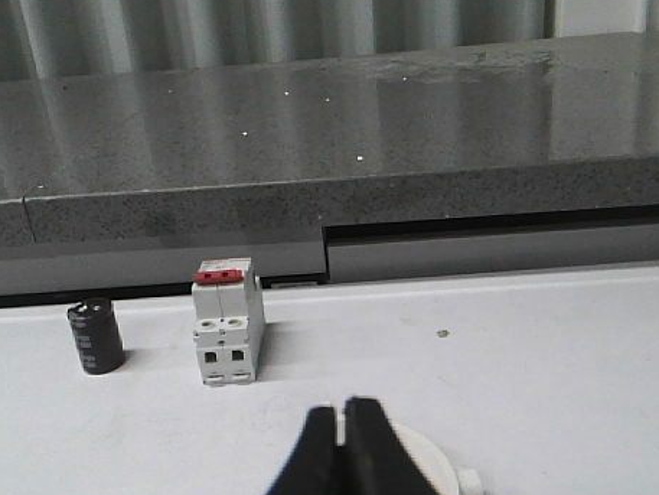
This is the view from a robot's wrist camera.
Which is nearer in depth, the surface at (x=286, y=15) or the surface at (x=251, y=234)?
The surface at (x=251, y=234) is nearer.
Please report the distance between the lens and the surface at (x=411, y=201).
Roughly 22.0 inches from the viewpoint.
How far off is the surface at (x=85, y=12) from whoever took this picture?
The camera is 40.8 inches from the surface at (x=85, y=12).
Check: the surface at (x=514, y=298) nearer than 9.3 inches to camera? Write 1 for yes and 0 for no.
0
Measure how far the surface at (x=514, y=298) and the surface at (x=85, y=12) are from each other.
Around 31.0 inches.
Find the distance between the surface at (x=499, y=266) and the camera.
Depth: 23.2 inches.
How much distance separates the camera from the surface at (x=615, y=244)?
22.8 inches.
